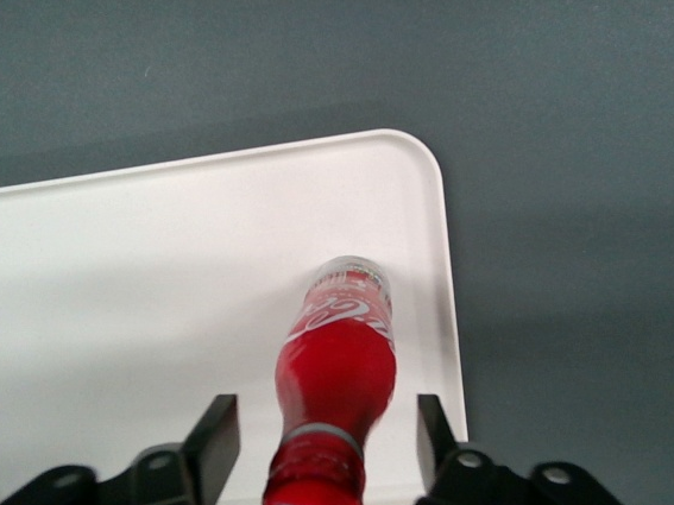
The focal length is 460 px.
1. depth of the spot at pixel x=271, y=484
11.2 centimetres.
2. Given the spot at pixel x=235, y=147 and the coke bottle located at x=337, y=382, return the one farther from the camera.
The spot at pixel x=235, y=147.
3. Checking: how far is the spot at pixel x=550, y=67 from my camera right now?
26.3 centimetres.
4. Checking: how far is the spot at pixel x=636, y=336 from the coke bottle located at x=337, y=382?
24.7 centimetres.
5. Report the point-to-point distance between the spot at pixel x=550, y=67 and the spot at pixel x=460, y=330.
17.0 centimetres.
